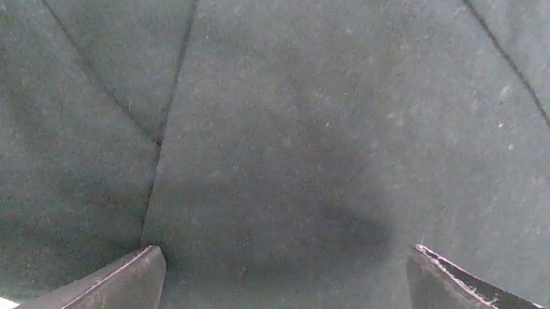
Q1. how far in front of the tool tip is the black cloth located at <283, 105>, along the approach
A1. 34 mm.

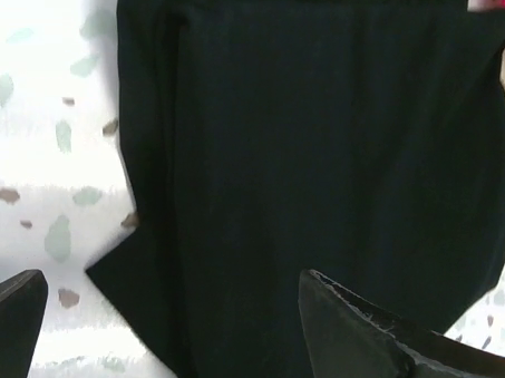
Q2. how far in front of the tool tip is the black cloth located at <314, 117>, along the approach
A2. 120 mm.

